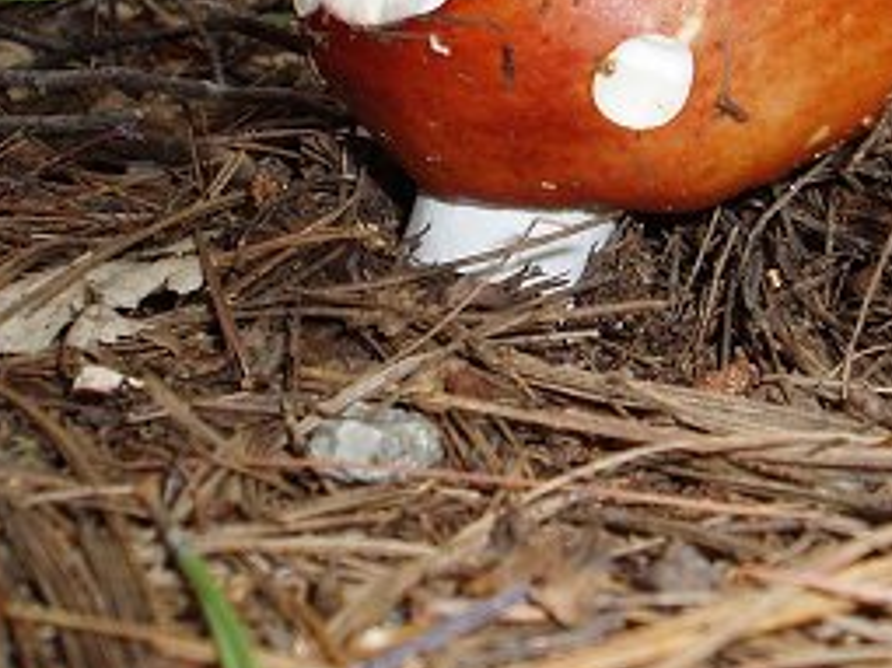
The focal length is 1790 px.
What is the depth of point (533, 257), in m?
0.313
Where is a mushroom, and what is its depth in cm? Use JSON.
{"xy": [617, 1], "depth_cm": 27.9}
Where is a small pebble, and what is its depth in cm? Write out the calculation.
Position in the image: (376, 442)
Opposite edges: (309, 442), (442, 442)
Apparent size = 442 - 309 = 133 px
Real size ≈ 2.0 cm
Depth = focal length · real size / apparent size = 1790 · 2.0 / 133 = 26.9 cm
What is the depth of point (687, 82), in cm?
28.2
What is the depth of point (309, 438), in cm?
27.4
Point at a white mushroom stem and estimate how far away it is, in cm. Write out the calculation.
Position in the image: (508, 239)
Opposite edges: (407, 232), (606, 243)
Apparent size = √((606 - 407)² + (243 - 232)²) = 199 px
Real size ≈ 3.5 cm
Depth = focal length · real size / apparent size = 1790 · 3.5 / 199 = 31.5 cm
